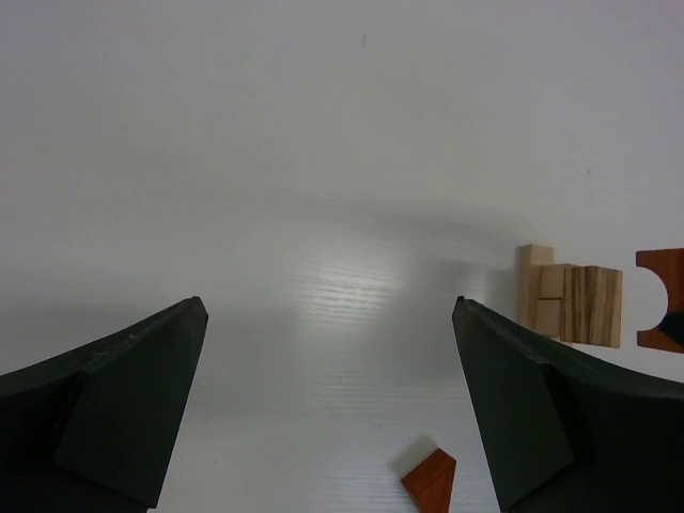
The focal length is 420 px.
Of the wedge @ (430, 481) and point (522, 82), the one in front from the camera's view is the wedge @ (430, 481).
The direct distance between point (151, 415) and the wedge @ (430, 481) works out to 26.8 centimetres.
Point (299, 468) has a depth from the camera of 31.6 centimetres.
In this photo, of point (463, 144) and point (667, 154), the one closer to the camera is point (463, 144).
In the comparison between point (151, 415) and point (493, 122), the closer to the camera is point (151, 415).
Point (590, 307) is at a depth of 32.0 centimetres.
A string stretched from point (493, 122) to point (590, 307) would measure 18.6 centimetres.
